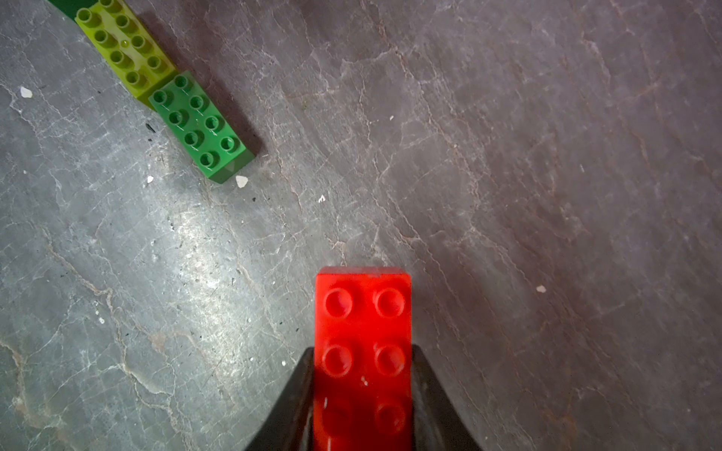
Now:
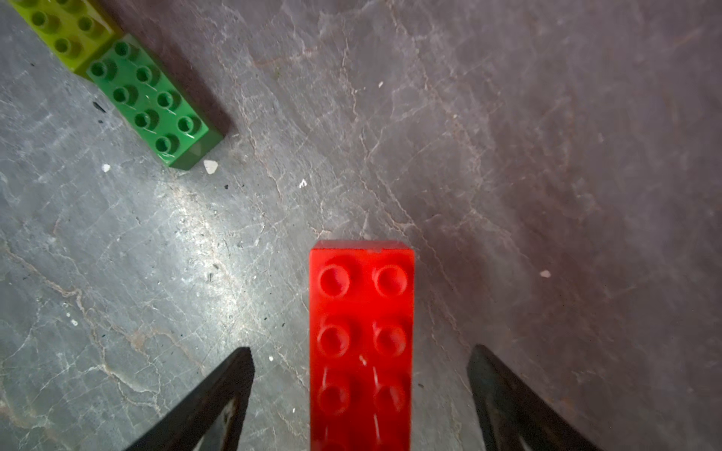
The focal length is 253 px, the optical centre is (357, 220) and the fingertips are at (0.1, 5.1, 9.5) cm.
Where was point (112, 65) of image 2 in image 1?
[170, 94]
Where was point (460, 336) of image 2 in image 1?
[464, 347]
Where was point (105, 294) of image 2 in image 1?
[134, 293]
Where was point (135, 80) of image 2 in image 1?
[188, 107]
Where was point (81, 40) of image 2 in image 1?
[147, 74]
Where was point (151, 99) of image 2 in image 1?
[200, 122]
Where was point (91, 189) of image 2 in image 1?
[134, 197]
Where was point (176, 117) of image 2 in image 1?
[220, 137]
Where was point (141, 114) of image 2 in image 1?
[190, 133]
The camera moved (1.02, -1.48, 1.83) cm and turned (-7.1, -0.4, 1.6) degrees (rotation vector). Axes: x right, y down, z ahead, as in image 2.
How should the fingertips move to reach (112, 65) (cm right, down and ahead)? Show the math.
Same point in image 1: (170, 94)
Lens distortion: small
Corrected for the turn = (170, 94) rotated by (7.1, 0.4, -1.6) degrees = (155, 59)
Shift in x = 155 − 112 = 43 px
Pixels from centre = 155 − 357 = -202 px
Depth = (focal length × move right − pixels from centre × move ahead) / shift = (253 × 1.02 − (-202) × 1.83) / 43 = (258.06 − (-369.66)) / 43 = 627.72 / 43 = 14.6 cm
Right of the camera ≈ -14.2 cm
Down from the camera ≈ -8.4 cm
Offset = (right, down, depth) − fingertips = (-14.2, -8.4, 14.6) − (0.1, 5.1, 9.5) = (-14.3, -13.5, 5.1) cm
Would the fingertips close on that exact spot? no
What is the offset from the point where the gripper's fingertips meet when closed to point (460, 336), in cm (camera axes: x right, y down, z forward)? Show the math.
Same point in image 1: (464, 347)
Lens distortion: small
Corrected for the turn = (464, 347) rotated by (7.1, 0.4, -1.6) degrees = (463, 307)
Shift in y = 307 − 336 = -29 px
Pixels from centre = 307 − 220 = 87 px
Depth = (focal length × move down − pixels from centre × move ahead) / shift = (253 × (-1.48) − 87 × 1.83) / (-29) = (-374.44 − 159.21) / (-29) = -533.65 / (-29) = 18.4 cm
Right of the camera ≈ 7.5 cm
Down from the camera ≈ 7.9 cm
Offset = (right, down, depth) − fingertips = (7.5, 7.9, 18.4) − (0.1, 5.1, 9.5) = (7.4, 2.8, 8.9) cm
Would the fingertips close on that exact spot? no
